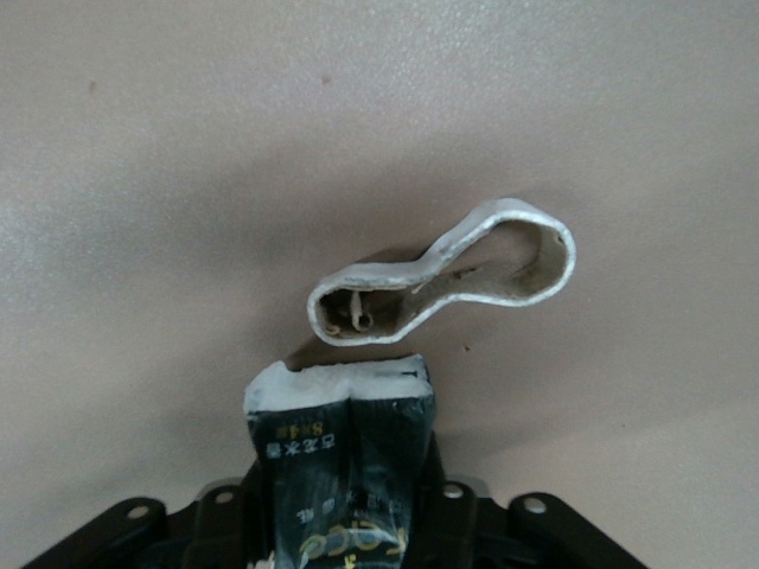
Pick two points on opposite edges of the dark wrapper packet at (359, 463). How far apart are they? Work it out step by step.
Actual size ≈ 4.2 cm
Opposite edges: (263, 468), (424, 461)
Size in the image = sqrt((424 - 263)^2 + (468 - 461)^2) = 161 px
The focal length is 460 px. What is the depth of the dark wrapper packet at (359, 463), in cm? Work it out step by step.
Depth = focal length * actual size / size in the image = 460 * 4.2 / 161 = 12.0 cm
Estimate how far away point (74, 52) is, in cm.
11.3
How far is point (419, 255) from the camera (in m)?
0.131
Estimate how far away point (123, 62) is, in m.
0.114
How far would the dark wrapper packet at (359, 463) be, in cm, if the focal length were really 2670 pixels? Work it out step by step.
Depth = focal length * actual size / size in the image = 2670 * 4.2 / 161 = 69.7 cm
